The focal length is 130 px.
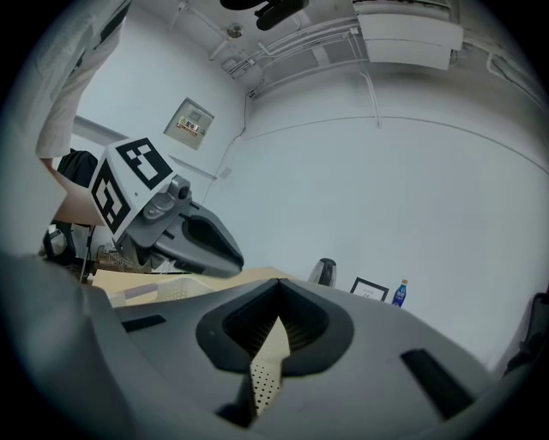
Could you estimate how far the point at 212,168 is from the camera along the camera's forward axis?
4.987 feet

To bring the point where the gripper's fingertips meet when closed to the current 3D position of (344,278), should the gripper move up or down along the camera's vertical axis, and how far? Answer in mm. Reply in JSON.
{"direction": "down", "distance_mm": 322}

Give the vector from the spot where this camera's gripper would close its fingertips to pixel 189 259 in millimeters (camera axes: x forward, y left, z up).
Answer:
(6, 78, 11)

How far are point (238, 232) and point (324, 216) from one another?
832mm

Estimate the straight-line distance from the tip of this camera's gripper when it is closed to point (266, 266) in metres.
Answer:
0.916

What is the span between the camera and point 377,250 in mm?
615

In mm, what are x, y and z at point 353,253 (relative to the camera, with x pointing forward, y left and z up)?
(688, -471, -222)

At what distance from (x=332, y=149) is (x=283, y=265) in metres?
0.953

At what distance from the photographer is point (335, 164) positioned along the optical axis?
84.5 centimetres

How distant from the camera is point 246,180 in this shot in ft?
4.450

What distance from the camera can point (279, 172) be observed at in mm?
1123

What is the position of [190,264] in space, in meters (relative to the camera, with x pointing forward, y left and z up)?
(0.114, 0.085, -0.048)

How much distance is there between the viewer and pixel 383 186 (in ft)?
2.109

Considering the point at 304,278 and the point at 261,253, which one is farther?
the point at 261,253

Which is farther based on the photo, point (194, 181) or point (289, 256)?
point (194, 181)

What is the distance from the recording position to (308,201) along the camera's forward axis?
3.019ft

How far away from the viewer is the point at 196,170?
1.411m

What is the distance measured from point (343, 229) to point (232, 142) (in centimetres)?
174.4

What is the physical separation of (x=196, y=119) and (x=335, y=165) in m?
1.623

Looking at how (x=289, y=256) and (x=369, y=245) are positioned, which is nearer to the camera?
(x=369, y=245)

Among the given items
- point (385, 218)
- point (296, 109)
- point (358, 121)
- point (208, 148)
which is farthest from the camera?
point (208, 148)

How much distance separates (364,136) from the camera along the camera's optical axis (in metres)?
0.743

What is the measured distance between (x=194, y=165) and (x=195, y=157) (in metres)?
0.094

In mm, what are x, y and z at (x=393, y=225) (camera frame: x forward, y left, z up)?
(581, -669, -50)

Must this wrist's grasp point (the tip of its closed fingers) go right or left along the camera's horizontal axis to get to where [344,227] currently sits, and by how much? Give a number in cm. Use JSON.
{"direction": "right", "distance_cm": 44.1}

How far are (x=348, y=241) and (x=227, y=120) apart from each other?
6.502 ft

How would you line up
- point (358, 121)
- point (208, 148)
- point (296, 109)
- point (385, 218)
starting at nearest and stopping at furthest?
point (385, 218)
point (358, 121)
point (296, 109)
point (208, 148)
